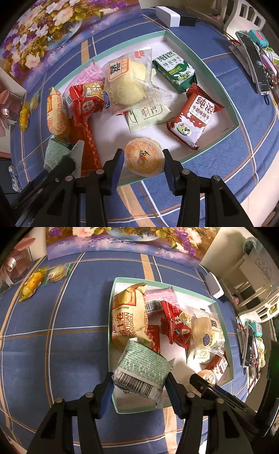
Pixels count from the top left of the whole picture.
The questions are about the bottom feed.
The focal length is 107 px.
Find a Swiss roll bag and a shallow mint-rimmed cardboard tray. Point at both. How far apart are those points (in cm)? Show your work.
Swiss roll bag: at (129, 316), depth ≈ 13.3 cm
Shallow mint-rimmed cardboard tray: at (180, 358), depth ≈ 19.1 cm
Difference in the image plane ≈ 10.9 cm
Depth difference = 19.1 - 13.3 = 5.8 cm
Total distance = √(difference in the image plane² + depth difference²) = √(10.9² + 5.8²) = 12.3 cm
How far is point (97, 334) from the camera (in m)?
0.17
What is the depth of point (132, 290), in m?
0.14
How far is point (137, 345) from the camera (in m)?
0.11
